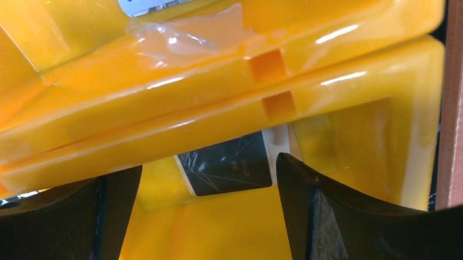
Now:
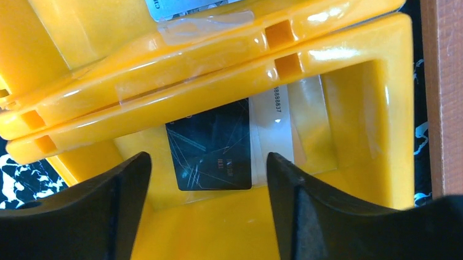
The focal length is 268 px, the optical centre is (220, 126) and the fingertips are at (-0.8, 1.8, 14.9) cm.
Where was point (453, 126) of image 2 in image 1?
out of view
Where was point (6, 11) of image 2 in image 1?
out of view
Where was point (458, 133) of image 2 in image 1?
out of view
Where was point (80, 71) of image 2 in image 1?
[50, 75]
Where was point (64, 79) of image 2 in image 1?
[31, 86]
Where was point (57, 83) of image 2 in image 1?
[22, 94]
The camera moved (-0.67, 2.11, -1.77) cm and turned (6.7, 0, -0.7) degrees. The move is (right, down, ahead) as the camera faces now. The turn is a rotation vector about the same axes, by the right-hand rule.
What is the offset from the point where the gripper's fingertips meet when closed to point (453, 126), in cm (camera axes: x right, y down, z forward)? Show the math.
Same point in image 1: out of view, so can't triangulate
Depth ≈ 14.1 cm
Right of the camera = (x - centre x) · depth / focal length = (453 - 220) · 14.1 / 268 = 12.3 cm
Down from the camera = (y - centre y) · depth / focal length = (126 - 126) · 14.1 / 268 = 0.0 cm
Offset = (right, down, depth) - fingertips = (12.3, 0.0, 14.1) - (-0.8, 1.8, 14.9) = (13.1, -1.8, -0.8) cm
If I closed now, would that point be between the fingertips? no
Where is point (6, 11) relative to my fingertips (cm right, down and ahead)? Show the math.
Same point in image 1: out of view, so can't triangulate
Depth ≈ 13.3 cm
Right of the camera ≈ -10.8 cm
Down from the camera ≈ -5.8 cm
Offset = (right, down, depth) - fingertips = (-10.8, -5.8, 13.3) - (-0.8, 1.8, 14.9) = (-10.0, -7.6, -1.6) cm
If I closed now, would that point be between the fingertips? no
